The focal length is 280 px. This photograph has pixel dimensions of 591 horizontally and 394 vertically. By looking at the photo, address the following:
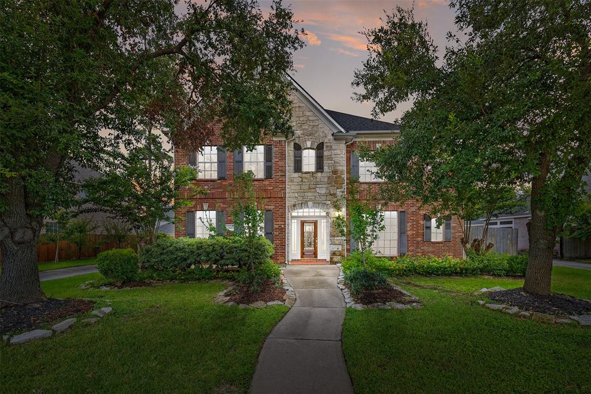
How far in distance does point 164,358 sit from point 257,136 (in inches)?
198

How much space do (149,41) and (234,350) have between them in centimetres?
722

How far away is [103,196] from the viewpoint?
813 cm

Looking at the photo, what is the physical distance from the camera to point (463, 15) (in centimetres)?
652

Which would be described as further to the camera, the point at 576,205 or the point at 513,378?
the point at 576,205

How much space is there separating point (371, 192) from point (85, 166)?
1054 cm

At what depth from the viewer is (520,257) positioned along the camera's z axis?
32.8 ft

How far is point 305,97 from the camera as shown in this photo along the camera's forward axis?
1253 cm

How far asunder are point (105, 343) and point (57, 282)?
7.73 metres

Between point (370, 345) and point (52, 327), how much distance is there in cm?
543

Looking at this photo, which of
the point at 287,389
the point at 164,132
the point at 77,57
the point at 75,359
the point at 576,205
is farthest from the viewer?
the point at 164,132

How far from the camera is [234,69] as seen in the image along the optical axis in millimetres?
7059

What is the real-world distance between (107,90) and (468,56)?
23.2ft

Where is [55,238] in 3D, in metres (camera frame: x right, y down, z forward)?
(-13.71, 2.35, 15.77)

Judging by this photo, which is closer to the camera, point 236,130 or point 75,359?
point 75,359

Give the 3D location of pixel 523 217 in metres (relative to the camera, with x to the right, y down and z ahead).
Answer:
(16.24, 1.46, 19.67)

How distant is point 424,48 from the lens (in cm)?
680

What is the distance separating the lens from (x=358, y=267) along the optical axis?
8.73m

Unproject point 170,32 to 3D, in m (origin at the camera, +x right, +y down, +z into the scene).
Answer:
(-3.18, -4.18, 7.03)

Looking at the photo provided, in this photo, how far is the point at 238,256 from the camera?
30.2ft

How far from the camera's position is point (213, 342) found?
14.2 ft

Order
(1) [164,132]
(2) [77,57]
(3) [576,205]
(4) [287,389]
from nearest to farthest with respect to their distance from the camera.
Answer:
(4) [287,389] < (2) [77,57] < (3) [576,205] < (1) [164,132]
